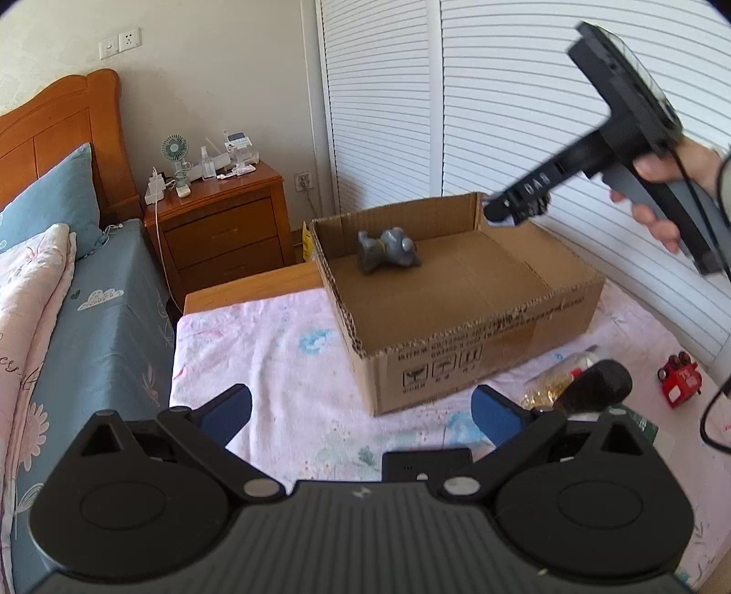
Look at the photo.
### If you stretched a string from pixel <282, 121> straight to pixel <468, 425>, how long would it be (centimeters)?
My estimate is 141.7 cm.

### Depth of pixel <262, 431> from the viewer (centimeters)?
It's roughly 26.6 cm from the lens.

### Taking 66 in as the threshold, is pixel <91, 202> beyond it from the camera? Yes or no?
No.

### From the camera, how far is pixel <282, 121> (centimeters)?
Depth: 127.4 cm.

